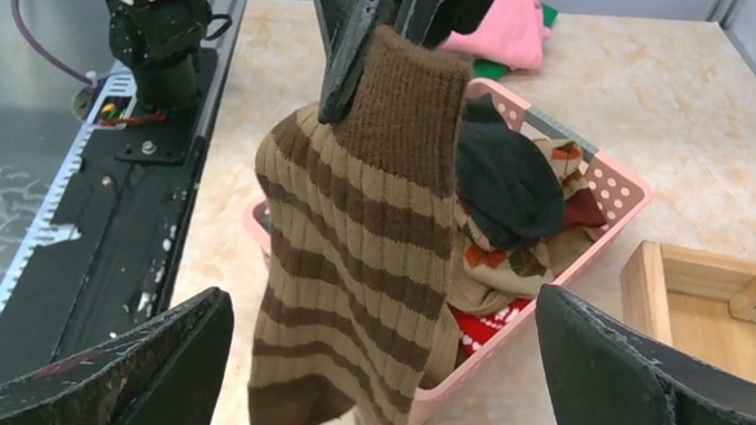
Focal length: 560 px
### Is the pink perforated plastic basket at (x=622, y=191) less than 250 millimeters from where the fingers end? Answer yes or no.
No.

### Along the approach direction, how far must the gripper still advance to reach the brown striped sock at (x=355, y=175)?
Around 13 millimeters.

